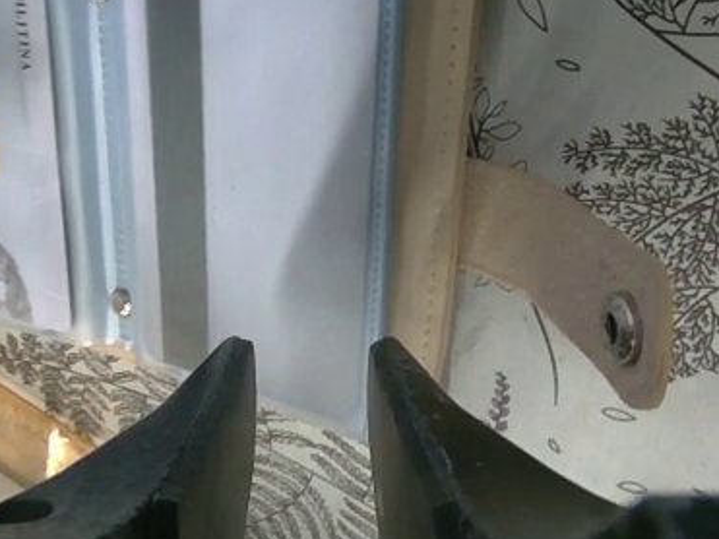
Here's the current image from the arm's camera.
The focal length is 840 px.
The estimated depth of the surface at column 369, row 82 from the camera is 14.3 cm.
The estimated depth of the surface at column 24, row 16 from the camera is 16.8 cm.
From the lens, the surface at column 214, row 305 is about 17.5 cm away.
